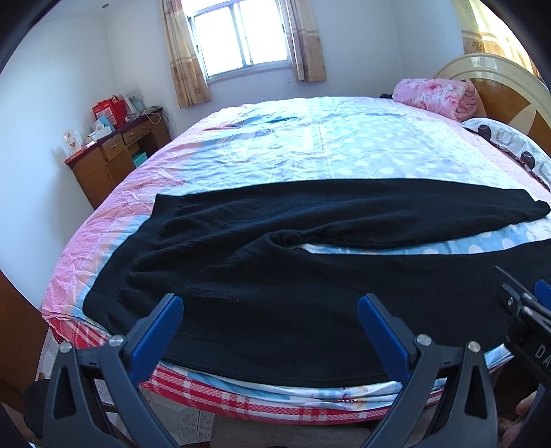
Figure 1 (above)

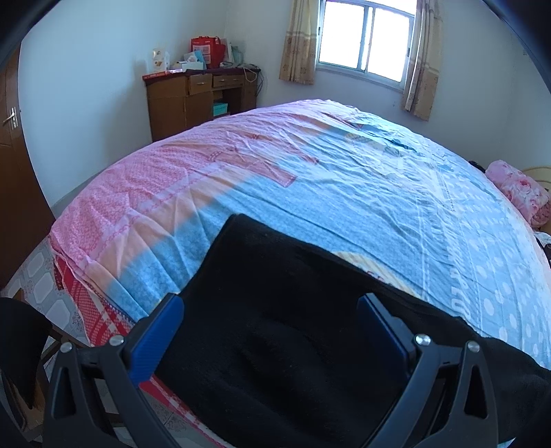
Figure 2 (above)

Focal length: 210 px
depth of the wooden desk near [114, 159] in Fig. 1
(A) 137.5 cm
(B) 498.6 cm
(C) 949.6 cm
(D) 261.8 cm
(A)
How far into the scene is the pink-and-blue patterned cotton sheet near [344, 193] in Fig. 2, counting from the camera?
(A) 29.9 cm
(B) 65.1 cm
(A)
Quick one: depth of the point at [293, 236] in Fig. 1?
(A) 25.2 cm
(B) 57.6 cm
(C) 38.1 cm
(A)
